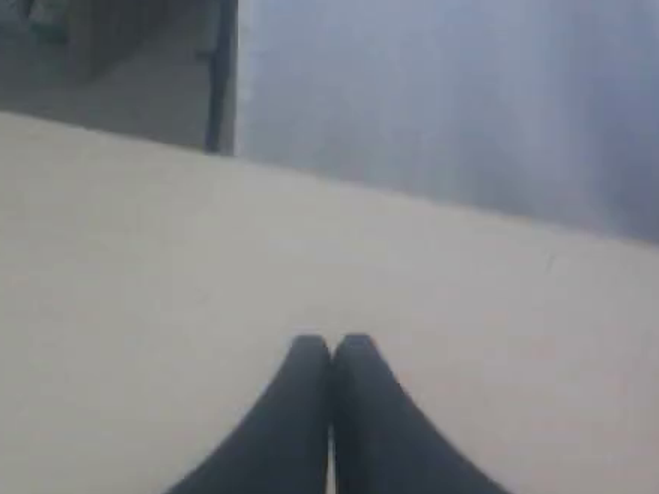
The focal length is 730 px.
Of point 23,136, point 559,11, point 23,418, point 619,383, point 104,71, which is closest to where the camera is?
point 23,418

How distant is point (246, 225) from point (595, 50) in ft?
1.848

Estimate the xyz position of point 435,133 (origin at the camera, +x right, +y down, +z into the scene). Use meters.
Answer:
(0.142, -0.152, 0.981)

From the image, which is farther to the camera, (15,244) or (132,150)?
(132,150)

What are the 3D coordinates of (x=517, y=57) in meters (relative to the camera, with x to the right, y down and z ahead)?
(0.239, -0.241, 0.925)

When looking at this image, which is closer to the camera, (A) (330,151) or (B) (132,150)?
(B) (132,150)

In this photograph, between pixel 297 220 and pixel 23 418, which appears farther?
pixel 297 220

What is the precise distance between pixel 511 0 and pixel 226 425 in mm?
692

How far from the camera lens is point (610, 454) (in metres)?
0.429

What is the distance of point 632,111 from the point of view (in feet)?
3.075

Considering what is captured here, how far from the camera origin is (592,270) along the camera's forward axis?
617mm

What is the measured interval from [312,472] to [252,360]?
0.371 meters

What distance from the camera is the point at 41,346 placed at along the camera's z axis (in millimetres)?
420

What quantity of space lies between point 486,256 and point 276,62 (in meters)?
0.445

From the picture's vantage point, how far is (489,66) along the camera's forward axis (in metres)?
0.933

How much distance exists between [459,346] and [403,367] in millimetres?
50

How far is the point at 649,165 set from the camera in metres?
0.970

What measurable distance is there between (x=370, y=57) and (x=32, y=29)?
1.813m

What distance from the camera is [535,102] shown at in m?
0.953

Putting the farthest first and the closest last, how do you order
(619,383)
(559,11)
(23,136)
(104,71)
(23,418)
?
(104,71) → (559,11) → (23,136) → (619,383) → (23,418)

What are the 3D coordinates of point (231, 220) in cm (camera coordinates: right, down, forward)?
(-7.7, -2.1, 57.9)

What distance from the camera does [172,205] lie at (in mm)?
584

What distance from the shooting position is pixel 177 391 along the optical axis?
408 millimetres
